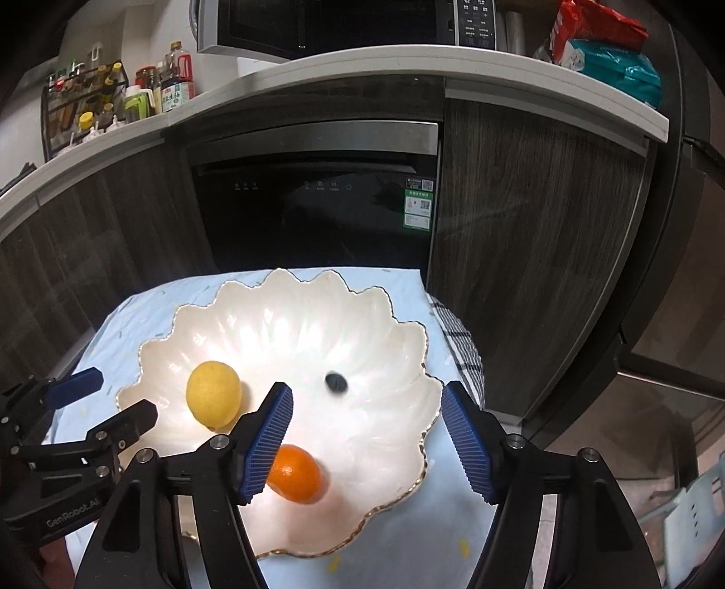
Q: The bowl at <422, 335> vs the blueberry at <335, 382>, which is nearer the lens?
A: The bowl.
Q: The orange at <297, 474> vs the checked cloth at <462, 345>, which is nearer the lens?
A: The orange.
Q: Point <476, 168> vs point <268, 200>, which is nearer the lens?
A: Point <476, 168>.
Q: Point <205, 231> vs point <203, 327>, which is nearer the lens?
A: Point <203, 327>.
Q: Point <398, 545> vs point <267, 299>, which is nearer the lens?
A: Point <398, 545>.
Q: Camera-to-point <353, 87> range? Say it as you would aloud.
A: Thirty-one centimetres.
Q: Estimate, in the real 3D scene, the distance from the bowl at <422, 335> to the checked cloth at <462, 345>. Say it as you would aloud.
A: Eleven centimetres.
